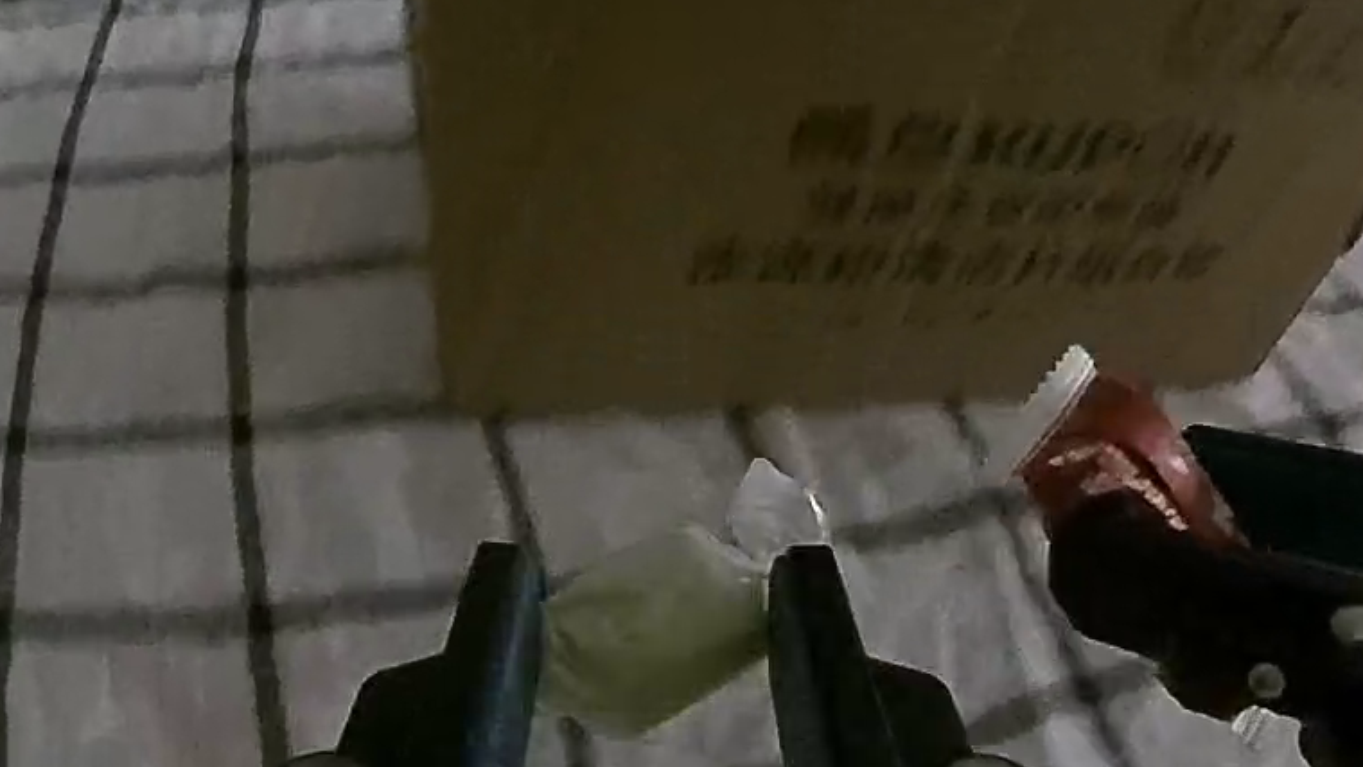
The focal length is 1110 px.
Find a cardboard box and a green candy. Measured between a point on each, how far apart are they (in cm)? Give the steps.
Cardboard box: pixel (898, 83), depth ≈ 19.7 cm
Green candy: pixel (645, 652), depth ≈ 12.2 cm
Gap across the image ≈ 9.2 cm
Depth gap = 19.7 - 12.2 = 7.5 cm
Straight-line distance = √(gap across the image² + depth gap²) = √(9.2² + 7.5²) = 11.9 cm
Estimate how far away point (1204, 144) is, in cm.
21.6
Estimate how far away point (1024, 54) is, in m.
0.194
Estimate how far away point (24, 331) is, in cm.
26.3
